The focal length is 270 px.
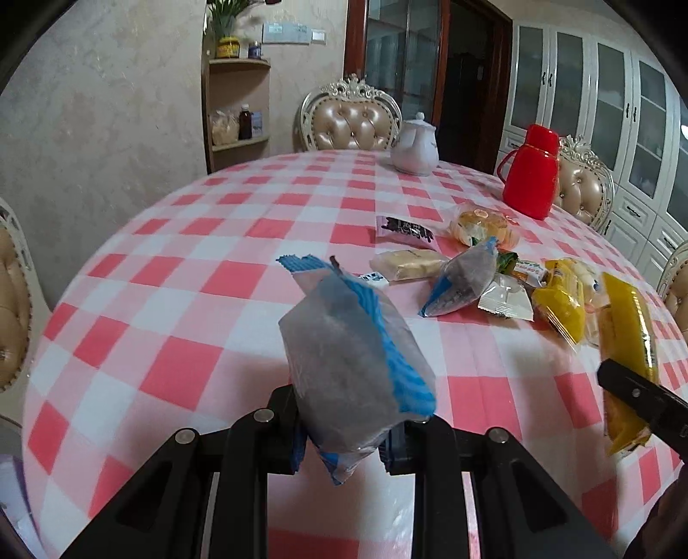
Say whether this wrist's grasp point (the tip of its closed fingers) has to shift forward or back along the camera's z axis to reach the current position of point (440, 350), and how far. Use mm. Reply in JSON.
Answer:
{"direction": "forward", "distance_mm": 76}

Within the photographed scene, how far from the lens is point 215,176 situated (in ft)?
1.957

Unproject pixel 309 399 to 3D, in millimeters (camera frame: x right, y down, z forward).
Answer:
(-9, 31, 77)

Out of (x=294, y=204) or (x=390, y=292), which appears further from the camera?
(x=294, y=204)

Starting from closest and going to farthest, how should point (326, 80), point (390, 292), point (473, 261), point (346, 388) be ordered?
point (346, 388) → point (473, 261) → point (390, 292) → point (326, 80)

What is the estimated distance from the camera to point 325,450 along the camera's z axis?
75 millimetres

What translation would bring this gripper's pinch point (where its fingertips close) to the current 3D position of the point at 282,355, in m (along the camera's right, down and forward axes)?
(-0.043, 0.010, 0.065)

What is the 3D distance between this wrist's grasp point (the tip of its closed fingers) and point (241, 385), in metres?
0.085

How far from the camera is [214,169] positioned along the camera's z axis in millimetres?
925

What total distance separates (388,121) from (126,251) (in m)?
1.392

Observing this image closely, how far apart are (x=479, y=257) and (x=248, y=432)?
0.211 meters

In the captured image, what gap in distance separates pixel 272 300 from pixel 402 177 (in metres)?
0.534

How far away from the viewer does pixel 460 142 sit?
210.6cm

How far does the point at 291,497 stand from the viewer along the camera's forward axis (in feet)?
0.381

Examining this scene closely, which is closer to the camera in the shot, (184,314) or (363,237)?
(184,314)

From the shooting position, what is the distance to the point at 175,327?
0.206m

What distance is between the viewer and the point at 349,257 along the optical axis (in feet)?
0.998

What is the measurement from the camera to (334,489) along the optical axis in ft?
0.403

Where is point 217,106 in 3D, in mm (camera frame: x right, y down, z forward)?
(-558, -866, 882)

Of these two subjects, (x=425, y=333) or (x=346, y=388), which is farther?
(x=425, y=333)

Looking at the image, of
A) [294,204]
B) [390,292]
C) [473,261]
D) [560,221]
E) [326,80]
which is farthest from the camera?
[326,80]

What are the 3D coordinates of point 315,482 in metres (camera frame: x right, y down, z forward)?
(-0.014, 0.107, 0.125)

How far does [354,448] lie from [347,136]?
4.744 ft

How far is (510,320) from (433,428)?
0.228 meters

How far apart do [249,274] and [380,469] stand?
0.729ft

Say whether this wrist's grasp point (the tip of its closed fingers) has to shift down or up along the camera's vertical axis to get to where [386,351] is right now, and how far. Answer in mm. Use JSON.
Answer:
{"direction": "up", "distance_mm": 21}

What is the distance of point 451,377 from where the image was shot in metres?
0.186
